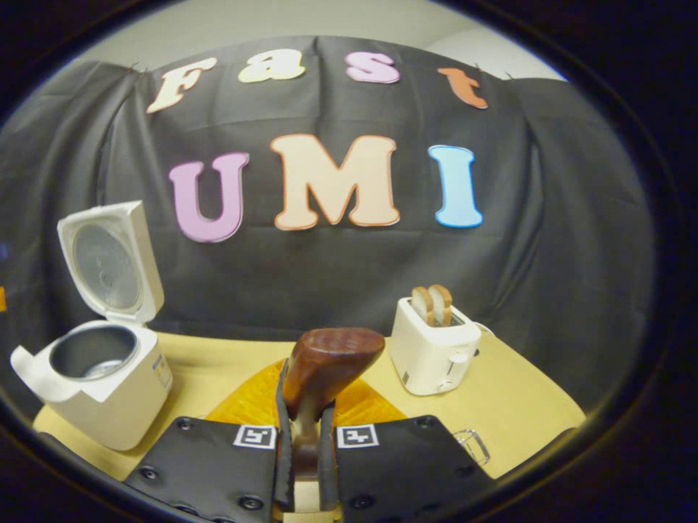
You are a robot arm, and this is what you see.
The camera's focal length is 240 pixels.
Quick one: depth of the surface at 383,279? 675 millimetres.
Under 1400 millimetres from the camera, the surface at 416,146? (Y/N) Y.
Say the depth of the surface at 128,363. 171 millimetres.
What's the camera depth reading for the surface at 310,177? 582 millimetres.
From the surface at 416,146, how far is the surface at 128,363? 880 millimetres.
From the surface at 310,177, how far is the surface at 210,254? 380 millimetres.
